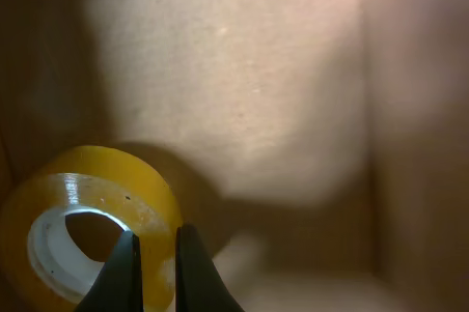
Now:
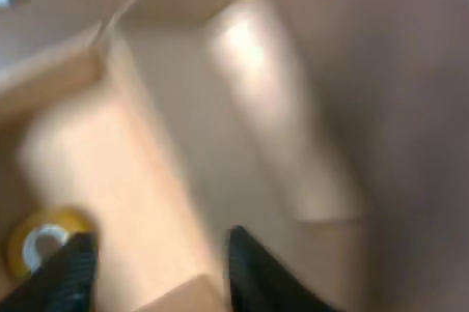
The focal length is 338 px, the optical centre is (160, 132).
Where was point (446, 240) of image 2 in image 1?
out of view
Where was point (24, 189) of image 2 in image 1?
[87, 78]
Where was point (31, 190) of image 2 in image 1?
[101, 85]
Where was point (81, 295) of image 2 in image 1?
on the gripper
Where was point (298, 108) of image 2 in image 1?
out of view
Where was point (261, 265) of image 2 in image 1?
on the gripper
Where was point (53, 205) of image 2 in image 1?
[136, 132]
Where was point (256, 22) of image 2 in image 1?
out of view
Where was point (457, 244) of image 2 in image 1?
out of view
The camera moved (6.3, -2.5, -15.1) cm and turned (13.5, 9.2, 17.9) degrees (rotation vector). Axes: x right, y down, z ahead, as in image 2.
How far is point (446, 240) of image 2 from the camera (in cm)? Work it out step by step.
In image 1: out of view, so can't triangulate
Estimated depth ≈ 32.4 cm
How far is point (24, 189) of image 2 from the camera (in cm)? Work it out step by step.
In image 1: (87, 78)
Lens distortion: small
With the camera's turn undone = (87, 78) rotated by (-13.5, -9.2, -17.9) degrees = (27, 191)
Shift in x = 27 − 24 = 3 px, too small to triangulate
Estimated depth ≈ 26.6 cm
